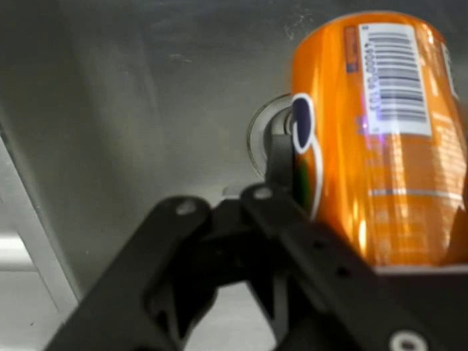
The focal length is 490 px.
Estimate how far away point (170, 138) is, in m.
0.45
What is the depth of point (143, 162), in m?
0.46
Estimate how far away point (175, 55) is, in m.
0.41
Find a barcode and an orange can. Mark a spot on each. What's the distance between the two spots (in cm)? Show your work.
Barcode: at (396, 98), depth ≈ 14.1 cm
Orange can: at (384, 178), depth ≈ 13.0 cm
Offset in the image plane ≈ 2.2 cm
Depth offset = 14.1 − 13.0 = 1.1 cm
Distance = √(offset in the image plane² + depth offset²) = √(2.2² + 1.1²) = 2.5 cm
